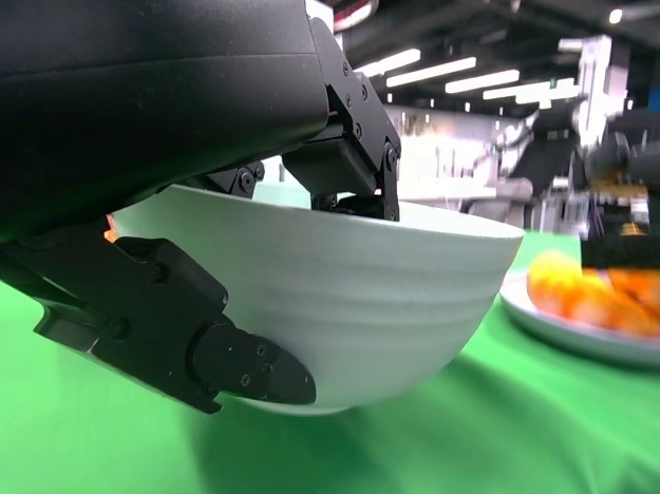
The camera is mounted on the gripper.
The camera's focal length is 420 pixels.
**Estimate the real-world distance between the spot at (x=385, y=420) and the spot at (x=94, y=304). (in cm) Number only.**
18.5

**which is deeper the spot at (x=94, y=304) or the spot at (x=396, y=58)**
spot at (x=396, y=58)

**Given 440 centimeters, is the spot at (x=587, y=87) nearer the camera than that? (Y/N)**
Y.

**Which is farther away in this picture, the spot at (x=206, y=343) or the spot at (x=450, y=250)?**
spot at (x=450, y=250)

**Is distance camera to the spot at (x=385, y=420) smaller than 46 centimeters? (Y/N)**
Y.

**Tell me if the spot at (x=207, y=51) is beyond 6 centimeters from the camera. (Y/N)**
Y.

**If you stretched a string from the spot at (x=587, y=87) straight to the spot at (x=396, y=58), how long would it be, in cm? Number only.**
354.9

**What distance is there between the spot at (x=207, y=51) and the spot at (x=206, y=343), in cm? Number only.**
6.7

